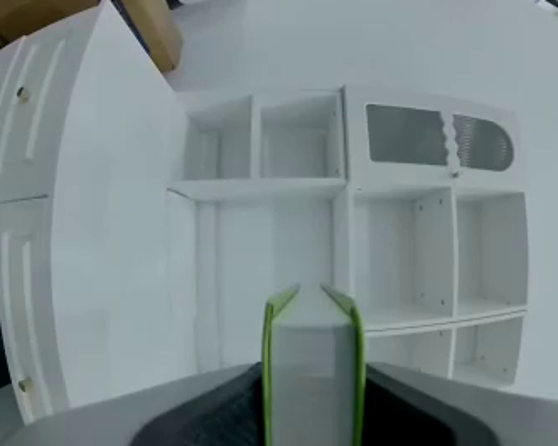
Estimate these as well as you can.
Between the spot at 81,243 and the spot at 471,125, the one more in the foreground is the spot at 81,243.
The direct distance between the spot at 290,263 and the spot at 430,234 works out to 50.3 centimeters.
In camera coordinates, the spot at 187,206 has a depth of 84.0 centimeters.
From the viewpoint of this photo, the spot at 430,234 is 77.4 centimeters away.
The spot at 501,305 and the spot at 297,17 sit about 146.3 centimeters from each other.
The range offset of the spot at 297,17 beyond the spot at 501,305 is 34.2 centimeters.
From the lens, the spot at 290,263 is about 90.2 centimeters away.
